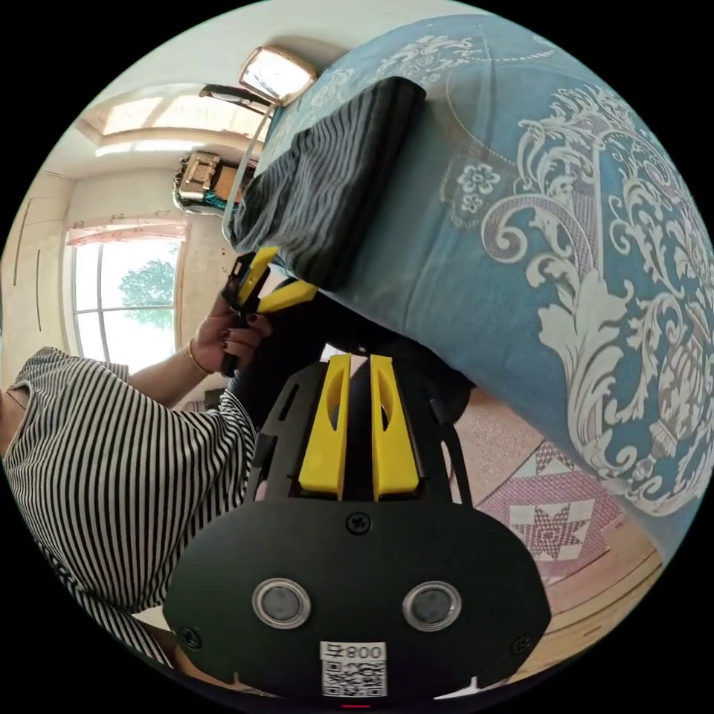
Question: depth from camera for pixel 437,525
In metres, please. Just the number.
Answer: 0.042

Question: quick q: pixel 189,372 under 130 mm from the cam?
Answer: Nope.

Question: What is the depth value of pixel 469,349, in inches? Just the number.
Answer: 5.9

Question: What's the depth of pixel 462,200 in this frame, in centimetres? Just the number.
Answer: 13.6

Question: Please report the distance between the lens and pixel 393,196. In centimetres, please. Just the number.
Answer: 18.7

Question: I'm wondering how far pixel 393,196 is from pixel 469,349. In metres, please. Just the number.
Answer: 0.184

